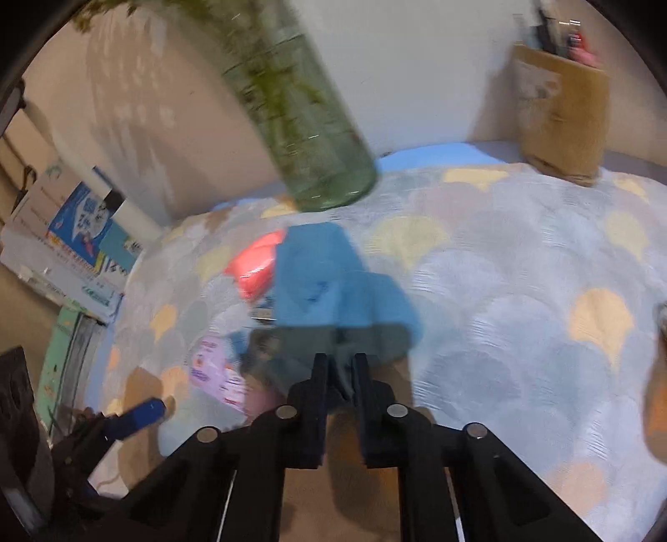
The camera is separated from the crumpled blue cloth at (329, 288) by 0.147 meters.
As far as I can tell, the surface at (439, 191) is 0.178 meters from the camera.
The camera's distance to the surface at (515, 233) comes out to 0.137 meters.
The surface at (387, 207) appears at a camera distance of 0.191 meters.
